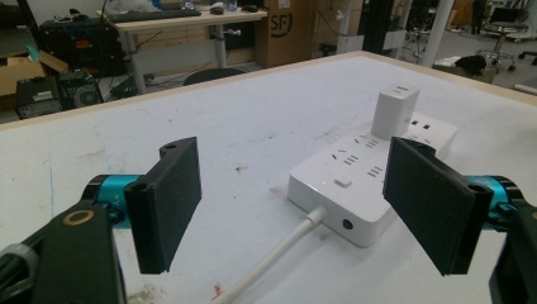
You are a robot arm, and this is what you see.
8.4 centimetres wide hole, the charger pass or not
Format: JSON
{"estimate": true}
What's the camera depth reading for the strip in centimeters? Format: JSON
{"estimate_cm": 24.1}
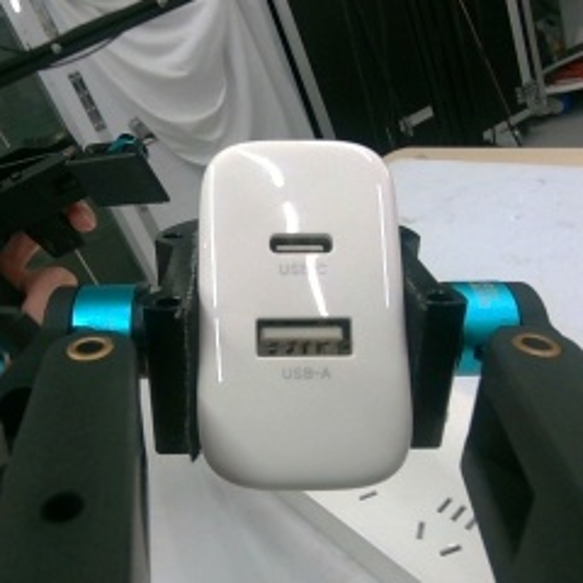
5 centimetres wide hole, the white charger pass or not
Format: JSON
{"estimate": true}
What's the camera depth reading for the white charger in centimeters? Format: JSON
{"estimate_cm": 9.1}
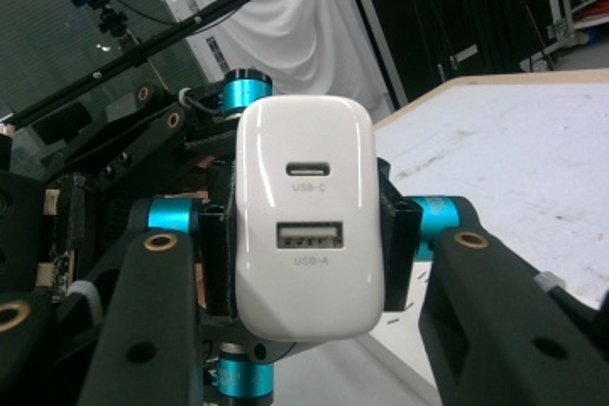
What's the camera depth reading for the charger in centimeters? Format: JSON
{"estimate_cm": 8.2}
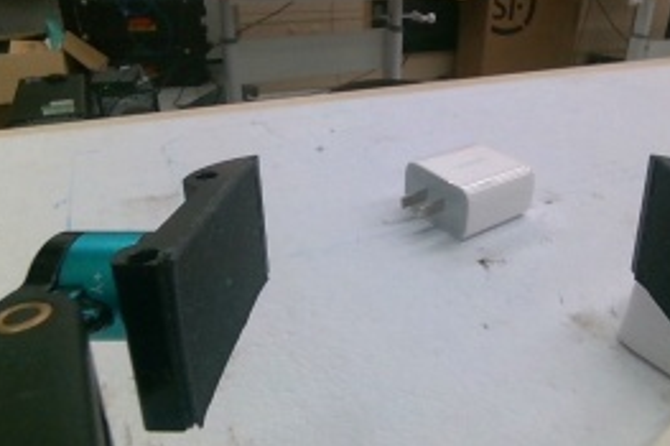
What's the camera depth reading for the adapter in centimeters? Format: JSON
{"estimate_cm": 25.8}
